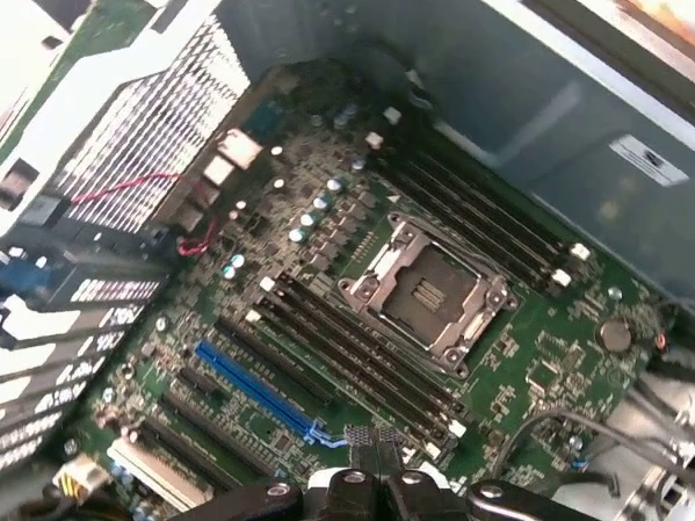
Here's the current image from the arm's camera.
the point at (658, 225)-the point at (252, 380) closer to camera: point at (658, 225)
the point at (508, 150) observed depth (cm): 27
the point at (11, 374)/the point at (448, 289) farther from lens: point at (448, 289)
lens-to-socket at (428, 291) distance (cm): 30
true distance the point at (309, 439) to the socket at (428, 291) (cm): 12
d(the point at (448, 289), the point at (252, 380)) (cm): 14
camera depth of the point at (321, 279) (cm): 30
